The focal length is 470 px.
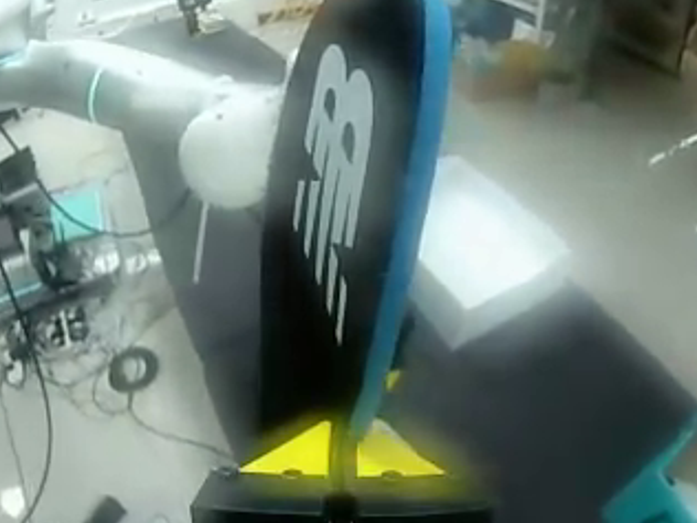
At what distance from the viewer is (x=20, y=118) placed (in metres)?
3.373

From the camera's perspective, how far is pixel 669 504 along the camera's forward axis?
410 millimetres

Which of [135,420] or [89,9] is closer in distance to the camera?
[135,420]

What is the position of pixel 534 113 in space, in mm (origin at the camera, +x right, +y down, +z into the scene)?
(1370, -1084, 3117)

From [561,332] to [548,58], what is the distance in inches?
121.77

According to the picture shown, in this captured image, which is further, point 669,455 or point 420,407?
point 420,407

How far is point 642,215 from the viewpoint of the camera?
2299 mm

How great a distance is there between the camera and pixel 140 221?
2.204 meters

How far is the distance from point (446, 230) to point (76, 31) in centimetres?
410.2

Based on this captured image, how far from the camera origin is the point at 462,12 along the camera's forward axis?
363.9cm

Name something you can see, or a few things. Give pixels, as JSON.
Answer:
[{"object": "insole", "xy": [345, 208]}]

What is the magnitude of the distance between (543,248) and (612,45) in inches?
208.49

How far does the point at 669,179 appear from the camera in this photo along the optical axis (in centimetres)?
255.9

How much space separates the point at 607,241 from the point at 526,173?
66.2 cm

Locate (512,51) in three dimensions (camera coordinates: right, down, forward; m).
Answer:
(1.186, -1.509, 2.977)

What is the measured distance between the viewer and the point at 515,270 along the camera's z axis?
29.72 inches

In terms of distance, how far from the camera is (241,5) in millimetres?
4103

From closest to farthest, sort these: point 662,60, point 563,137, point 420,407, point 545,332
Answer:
point 420,407, point 545,332, point 563,137, point 662,60
